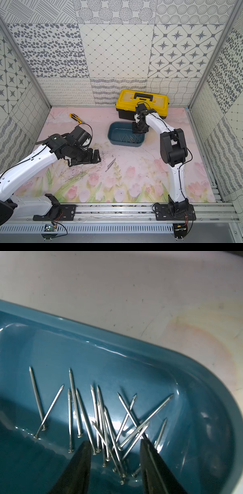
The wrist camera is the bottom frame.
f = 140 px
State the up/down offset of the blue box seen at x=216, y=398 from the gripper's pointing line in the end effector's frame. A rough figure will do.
Estimate: 0.05 metres up.
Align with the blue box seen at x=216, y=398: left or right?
Right, I think.
